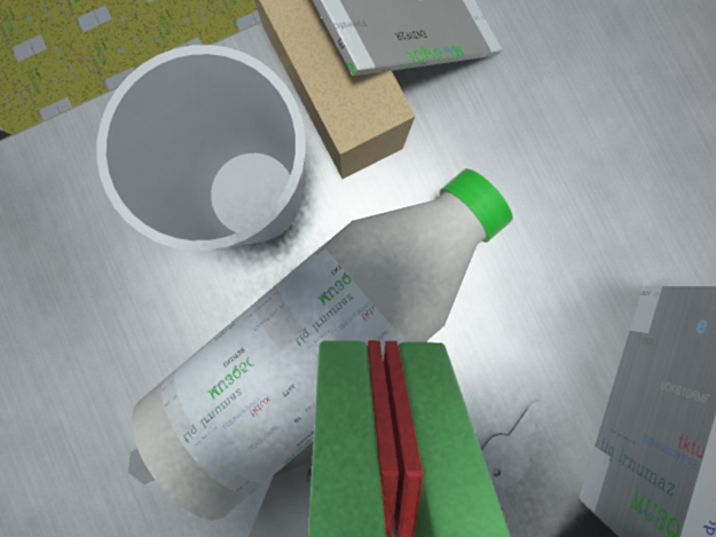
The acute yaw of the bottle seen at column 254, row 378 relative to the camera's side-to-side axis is 41°.
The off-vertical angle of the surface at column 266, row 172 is 90°.
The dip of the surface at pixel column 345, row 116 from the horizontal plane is 0°.
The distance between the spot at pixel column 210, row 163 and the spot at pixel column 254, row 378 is 104 mm.
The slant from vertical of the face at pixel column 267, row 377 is 84°.
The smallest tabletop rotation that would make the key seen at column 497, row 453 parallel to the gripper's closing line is 55°.
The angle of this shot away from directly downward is 2°.
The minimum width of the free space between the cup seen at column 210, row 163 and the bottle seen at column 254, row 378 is 16 mm.
